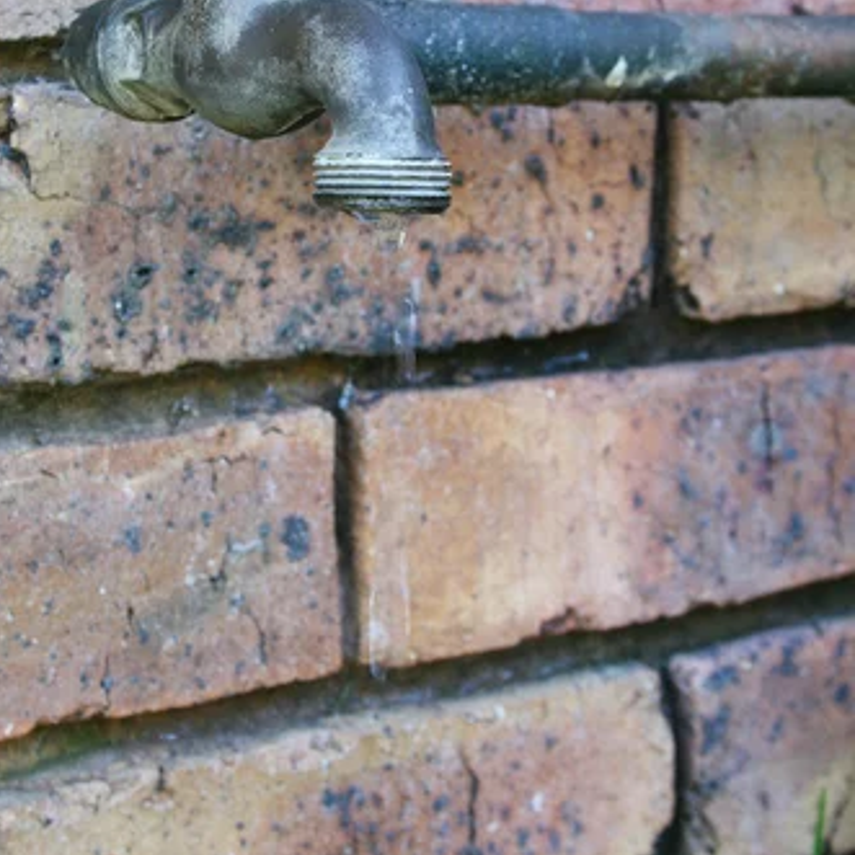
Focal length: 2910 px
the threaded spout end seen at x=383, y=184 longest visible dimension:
1.3 inches.
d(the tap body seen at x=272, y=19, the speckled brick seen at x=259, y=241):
4.6 inches.
